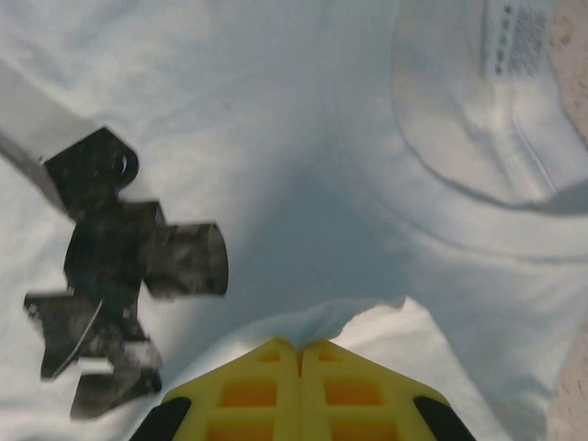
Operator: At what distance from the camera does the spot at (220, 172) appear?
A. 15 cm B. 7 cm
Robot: A
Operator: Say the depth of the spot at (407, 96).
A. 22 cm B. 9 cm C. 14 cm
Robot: C
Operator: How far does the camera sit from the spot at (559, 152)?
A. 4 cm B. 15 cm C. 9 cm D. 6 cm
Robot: B
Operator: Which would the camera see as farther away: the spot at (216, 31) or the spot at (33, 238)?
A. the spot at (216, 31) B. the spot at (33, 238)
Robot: B
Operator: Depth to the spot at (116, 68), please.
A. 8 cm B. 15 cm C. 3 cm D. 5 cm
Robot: B
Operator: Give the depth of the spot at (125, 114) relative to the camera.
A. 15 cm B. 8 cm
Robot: A
